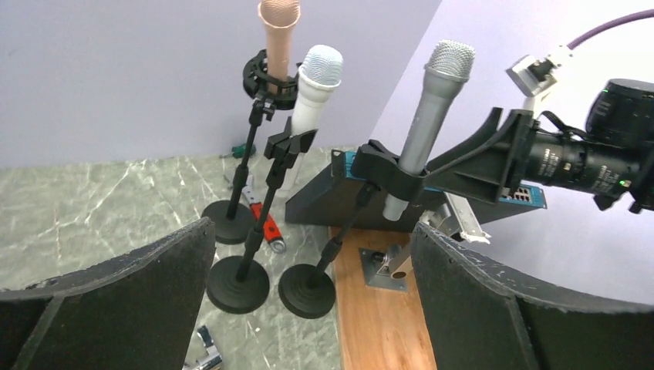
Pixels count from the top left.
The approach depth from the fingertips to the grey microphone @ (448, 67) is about 234 millimeters.
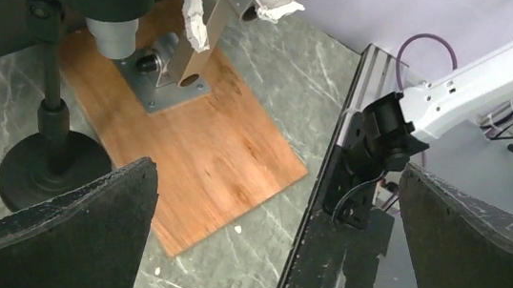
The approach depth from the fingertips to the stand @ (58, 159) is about 151 millimeters.
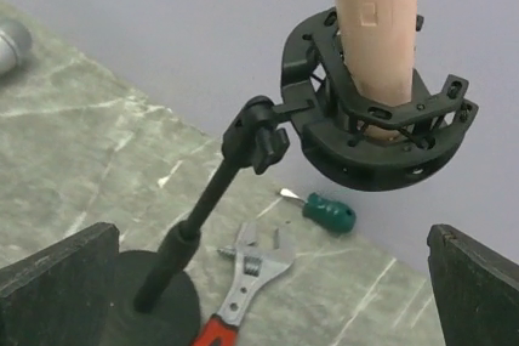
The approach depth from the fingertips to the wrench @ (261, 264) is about 188 millimeters.
